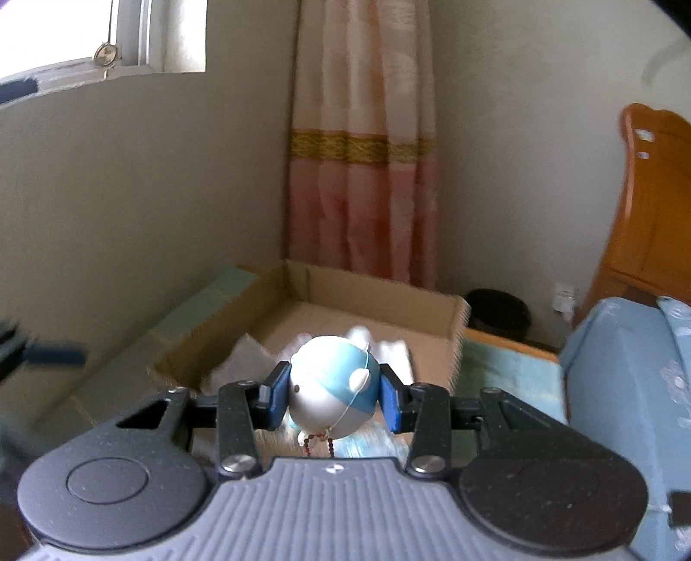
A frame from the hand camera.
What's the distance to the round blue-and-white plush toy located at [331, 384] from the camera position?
11.7 cm
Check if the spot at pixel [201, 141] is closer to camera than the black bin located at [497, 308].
yes
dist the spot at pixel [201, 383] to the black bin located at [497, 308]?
102.4 cm
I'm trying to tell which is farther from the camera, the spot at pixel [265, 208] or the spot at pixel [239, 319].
the spot at pixel [265, 208]
